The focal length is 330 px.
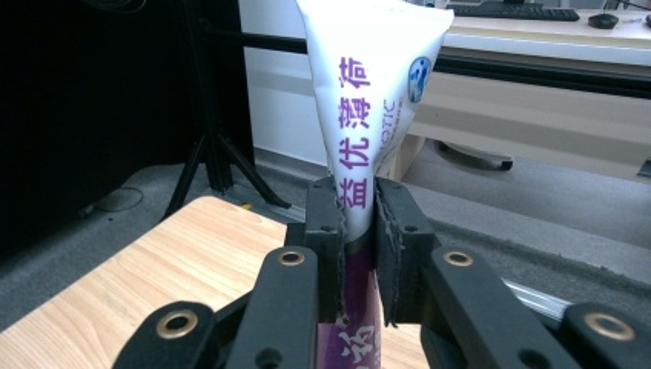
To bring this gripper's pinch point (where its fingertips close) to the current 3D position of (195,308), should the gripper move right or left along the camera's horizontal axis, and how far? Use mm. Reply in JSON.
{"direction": "left", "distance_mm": 32}

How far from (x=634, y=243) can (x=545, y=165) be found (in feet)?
1.906

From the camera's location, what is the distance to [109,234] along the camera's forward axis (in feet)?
4.660

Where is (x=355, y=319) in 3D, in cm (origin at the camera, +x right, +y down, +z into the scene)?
(0.9, 4.1, 10.1)

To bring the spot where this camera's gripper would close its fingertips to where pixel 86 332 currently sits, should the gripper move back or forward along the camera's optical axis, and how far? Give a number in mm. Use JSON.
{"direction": "forward", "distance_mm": 245}

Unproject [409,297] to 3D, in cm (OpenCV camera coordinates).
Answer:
(2.0, 2.7, 7.9)

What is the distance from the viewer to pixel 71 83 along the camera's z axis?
1.157 meters

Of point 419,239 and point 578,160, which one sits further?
point 578,160

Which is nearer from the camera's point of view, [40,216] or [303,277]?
[303,277]

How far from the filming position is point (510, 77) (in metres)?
0.796

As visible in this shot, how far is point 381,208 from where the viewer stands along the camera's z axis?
0.295 feet

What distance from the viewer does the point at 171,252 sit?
45.6 centimetres

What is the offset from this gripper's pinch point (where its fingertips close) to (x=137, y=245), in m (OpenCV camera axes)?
(-0.272, 0.079, 0.354)

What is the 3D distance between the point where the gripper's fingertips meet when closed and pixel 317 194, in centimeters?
2.2

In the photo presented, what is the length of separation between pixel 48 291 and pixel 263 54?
1.246m

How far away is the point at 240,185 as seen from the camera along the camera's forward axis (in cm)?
173.0

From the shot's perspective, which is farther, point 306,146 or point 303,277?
point 306,146

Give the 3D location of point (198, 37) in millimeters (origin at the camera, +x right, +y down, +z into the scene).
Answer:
(-452, -525, 1191)

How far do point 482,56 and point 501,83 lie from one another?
0.673 feet

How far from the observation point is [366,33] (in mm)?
82

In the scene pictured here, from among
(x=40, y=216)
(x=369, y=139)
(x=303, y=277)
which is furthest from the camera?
(x=40, y=216)

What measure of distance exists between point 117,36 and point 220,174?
0.678m

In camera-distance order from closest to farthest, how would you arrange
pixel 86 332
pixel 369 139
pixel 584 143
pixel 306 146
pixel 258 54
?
pixel 369 139
pixel 86 332
pixel 584 143
pixel 258 54
pixel 306 146

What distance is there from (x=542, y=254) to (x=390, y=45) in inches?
56.55

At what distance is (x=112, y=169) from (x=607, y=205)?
216.3 cm

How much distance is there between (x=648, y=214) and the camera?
141.1 cm

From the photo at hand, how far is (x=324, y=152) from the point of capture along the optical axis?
5.412 ft
